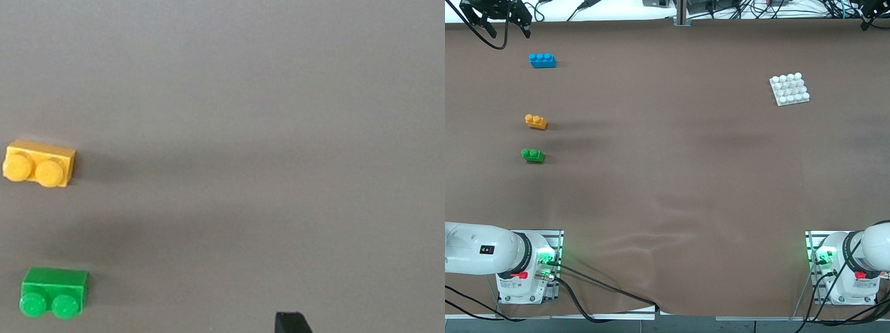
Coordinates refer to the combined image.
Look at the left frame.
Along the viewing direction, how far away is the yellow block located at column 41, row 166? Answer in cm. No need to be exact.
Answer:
Looks like 51 cm.
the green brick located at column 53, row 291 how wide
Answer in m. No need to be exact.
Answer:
Around 0.07 m across.
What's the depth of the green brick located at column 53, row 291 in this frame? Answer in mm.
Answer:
Roughly 546 mm from the viewpoint.
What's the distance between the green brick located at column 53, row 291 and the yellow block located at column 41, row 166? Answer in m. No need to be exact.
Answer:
Just about 0.13 m.
